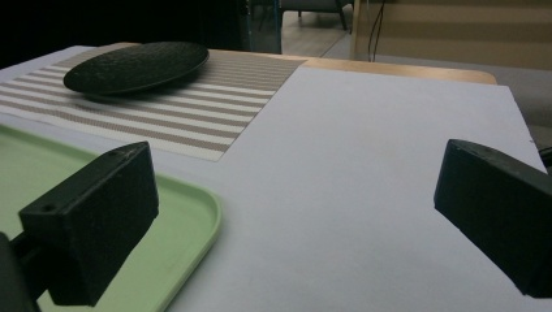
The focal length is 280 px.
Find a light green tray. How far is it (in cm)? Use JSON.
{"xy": [39, 160], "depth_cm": 27.7}
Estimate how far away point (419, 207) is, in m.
0.204
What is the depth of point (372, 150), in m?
0.261
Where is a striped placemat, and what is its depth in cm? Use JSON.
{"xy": [190, 116], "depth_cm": 33.3}
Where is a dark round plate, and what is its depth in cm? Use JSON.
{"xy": [133, 68], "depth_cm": 45.4}
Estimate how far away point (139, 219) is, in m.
0.078
